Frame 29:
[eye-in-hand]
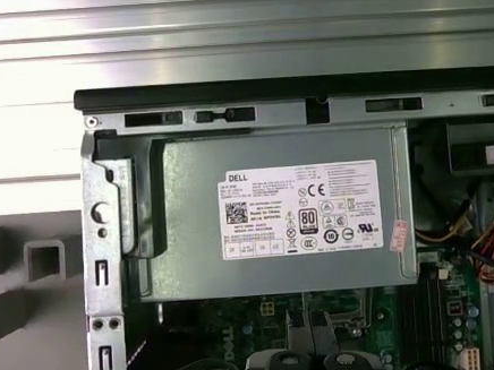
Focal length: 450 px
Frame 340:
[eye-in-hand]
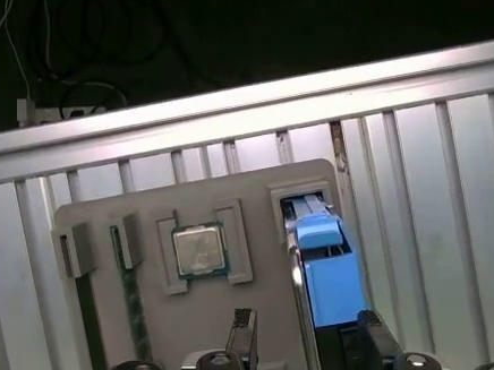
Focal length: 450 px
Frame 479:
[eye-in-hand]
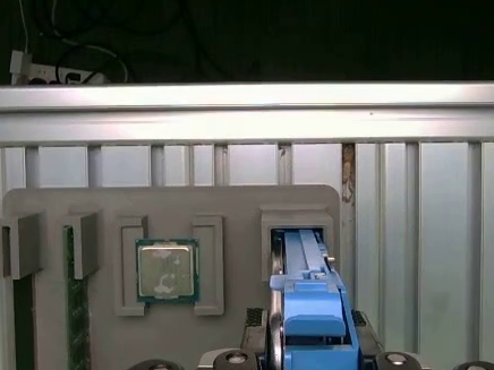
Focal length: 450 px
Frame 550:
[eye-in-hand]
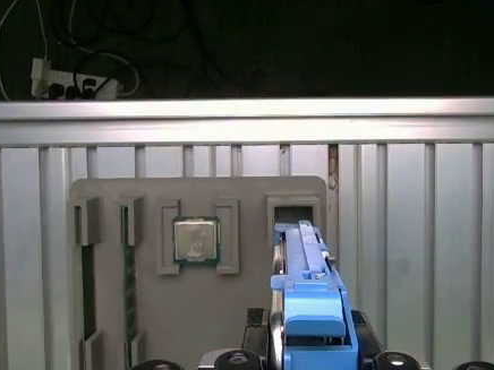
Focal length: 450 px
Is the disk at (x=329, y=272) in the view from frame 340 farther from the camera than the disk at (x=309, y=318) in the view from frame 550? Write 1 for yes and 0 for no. 1
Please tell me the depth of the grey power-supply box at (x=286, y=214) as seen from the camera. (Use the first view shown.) 8.5 inches
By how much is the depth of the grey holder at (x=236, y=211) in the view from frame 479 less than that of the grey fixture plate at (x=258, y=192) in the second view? 2.0 inches
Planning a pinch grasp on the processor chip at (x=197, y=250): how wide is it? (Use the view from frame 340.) 1.3 inches
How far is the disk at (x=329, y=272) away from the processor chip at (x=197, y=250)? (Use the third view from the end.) 6.3 inches
